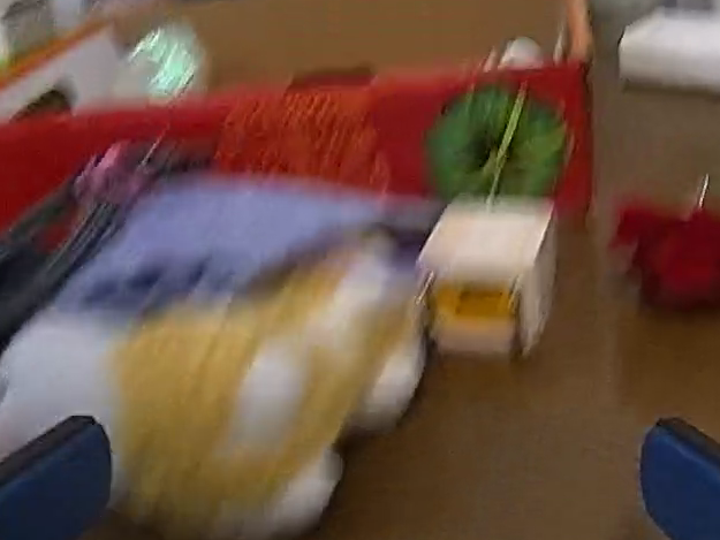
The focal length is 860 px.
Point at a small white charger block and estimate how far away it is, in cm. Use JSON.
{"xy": [489, 275], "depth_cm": 27.3}
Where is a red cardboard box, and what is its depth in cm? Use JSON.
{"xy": [333, 131], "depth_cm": 36.0}
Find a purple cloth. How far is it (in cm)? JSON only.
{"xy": [229, 235], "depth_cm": 24.9}
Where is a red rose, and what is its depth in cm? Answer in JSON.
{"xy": [696, 252], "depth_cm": 26.6}
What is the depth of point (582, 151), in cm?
34.8
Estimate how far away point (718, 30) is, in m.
0.488
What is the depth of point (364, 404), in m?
0.241
